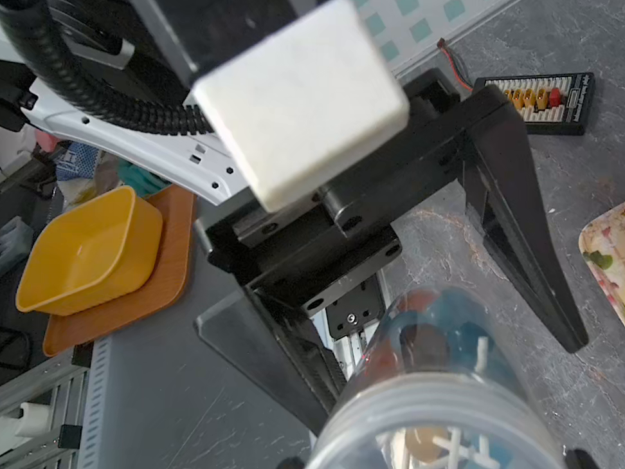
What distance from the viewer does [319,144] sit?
6.9cm

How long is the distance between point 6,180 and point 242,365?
132.5 centimetres

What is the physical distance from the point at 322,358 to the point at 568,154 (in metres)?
0.400

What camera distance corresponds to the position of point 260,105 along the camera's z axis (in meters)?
0.066

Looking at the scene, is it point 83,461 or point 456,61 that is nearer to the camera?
point 456,61

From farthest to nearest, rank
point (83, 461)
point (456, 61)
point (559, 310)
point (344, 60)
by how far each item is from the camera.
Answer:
point (83, 461) > point (456, 61) > point (559, 310) > point (344, 60)

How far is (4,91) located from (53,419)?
0.533 meters

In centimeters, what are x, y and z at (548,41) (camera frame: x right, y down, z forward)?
(29.7, -23.0, 49.7)

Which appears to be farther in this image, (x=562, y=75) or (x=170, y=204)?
(x=170, y=204)

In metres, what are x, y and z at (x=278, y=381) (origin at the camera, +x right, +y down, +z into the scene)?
(-0.009, 0.042, 0.139)

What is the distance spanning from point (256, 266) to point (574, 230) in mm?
357

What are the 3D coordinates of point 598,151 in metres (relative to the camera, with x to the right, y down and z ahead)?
(0.301, -0.083, 0.400)

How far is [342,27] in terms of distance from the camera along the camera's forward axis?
6.5cm

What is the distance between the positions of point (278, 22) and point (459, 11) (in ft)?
2.306

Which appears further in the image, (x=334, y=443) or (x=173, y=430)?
(x=173, y=430)

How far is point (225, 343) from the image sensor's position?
0.141 meters

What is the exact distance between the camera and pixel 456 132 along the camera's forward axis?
5.27 inches

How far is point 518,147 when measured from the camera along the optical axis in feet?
0.430

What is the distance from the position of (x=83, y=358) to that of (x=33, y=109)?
46.1 centimetres

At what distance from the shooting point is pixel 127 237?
0.726 m

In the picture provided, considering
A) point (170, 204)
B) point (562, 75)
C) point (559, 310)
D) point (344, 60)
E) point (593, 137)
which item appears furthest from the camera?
point (170, 204)

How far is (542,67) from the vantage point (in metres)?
0.487

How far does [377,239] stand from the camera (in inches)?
7.10
